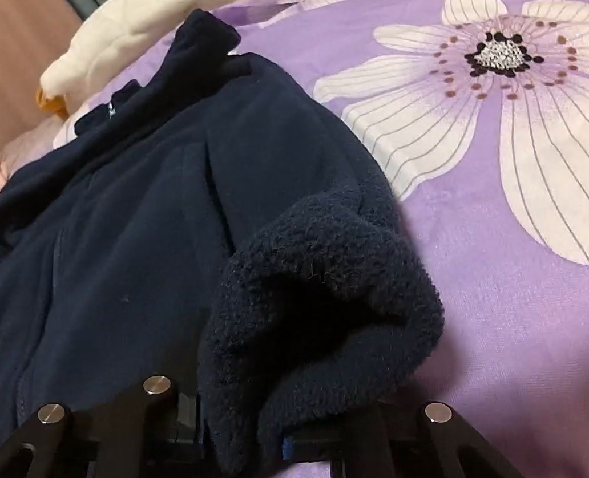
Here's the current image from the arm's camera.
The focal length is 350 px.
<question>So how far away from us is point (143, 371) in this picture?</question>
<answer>0.114m.</answer>
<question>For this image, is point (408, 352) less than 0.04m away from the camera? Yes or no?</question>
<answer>No.</answer>
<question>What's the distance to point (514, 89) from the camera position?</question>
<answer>0.132m.</answer>
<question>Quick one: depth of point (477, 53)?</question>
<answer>0.169m.</answer>
